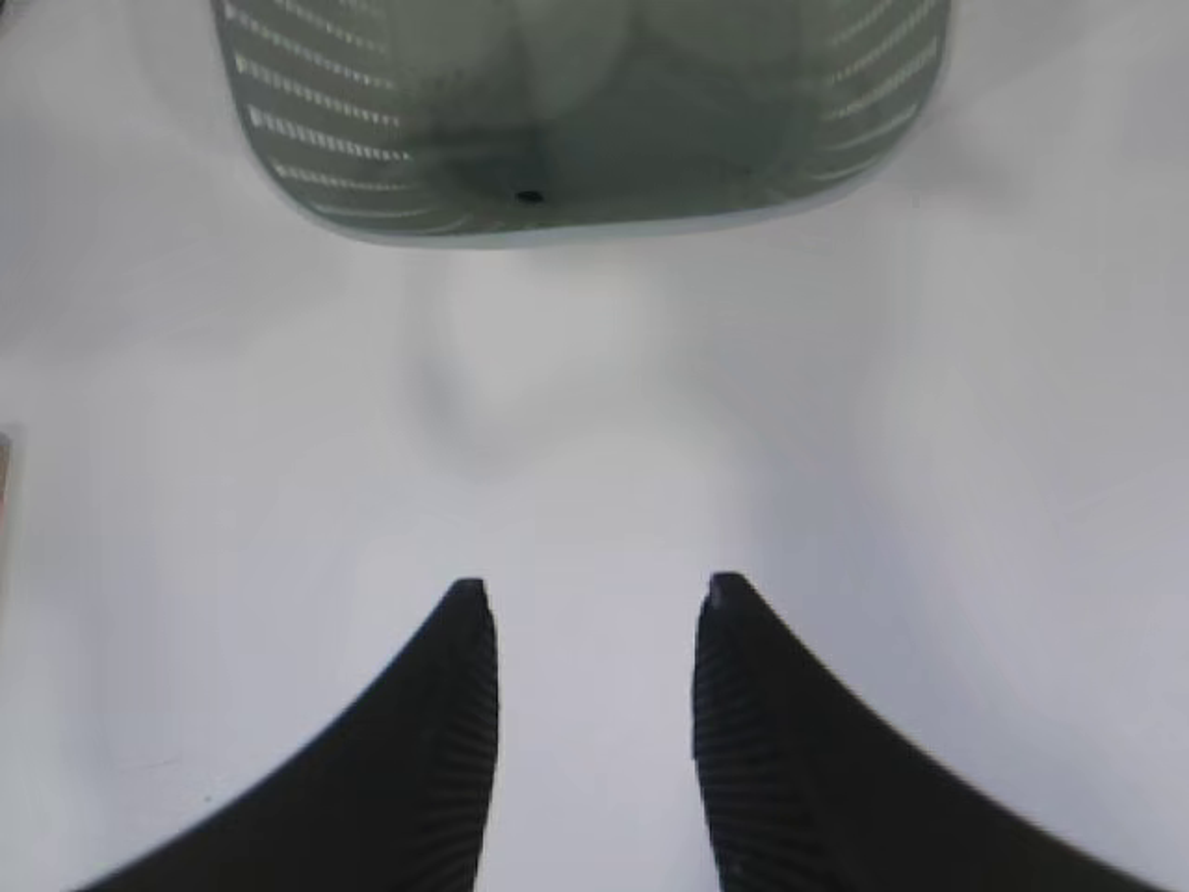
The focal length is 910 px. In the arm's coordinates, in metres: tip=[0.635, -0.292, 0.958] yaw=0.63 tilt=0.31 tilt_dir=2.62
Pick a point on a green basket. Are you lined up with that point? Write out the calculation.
Green basket: pixel (402, 116)
Where the gripper would land: (647, 420)
Error right in the picture ≈ -0.074 m
Error up in the picture ≈ 0.091 m
Picture right, in the arm's axes = (cos(yaw), sin(yaw)) = (cos(0.63), sin(0.63)) = (0.808, 0.589)
Picture up, in the arm's axes = (-sin(yaw), cos(yaw)) = (-0.589, 0.808)
Move = error right * picture right + error up * picture up = -0.074 * (0.808, 0.589) + 0.091 * (-0.589, 0.808) = (-0.113, 0.030) m
Target = tip + move = (0.635, -0.292) + (-0.113, 0.030) = (0.522, -0.262) m
Distance to move = sqrt((-0.113)^2 + 0.030^2) = 0.117 m
Lined up (within 0.02 m)? 0.117 >= 0.02, so no
